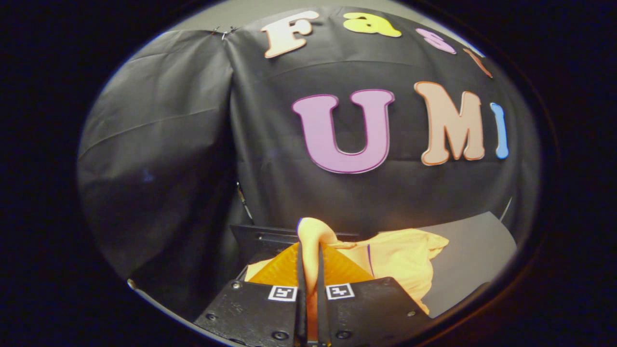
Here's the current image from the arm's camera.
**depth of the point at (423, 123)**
It's about 36.4 cm away.

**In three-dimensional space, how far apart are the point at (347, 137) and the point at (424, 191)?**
It comes to 34.2 cm.

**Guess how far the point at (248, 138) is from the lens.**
It's roughly 48.5 cm from the lens.

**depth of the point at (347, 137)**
The point at (347, 137) sits about 46.9 cm away.

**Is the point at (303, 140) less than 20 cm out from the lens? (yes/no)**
no

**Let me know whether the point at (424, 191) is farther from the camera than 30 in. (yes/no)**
no

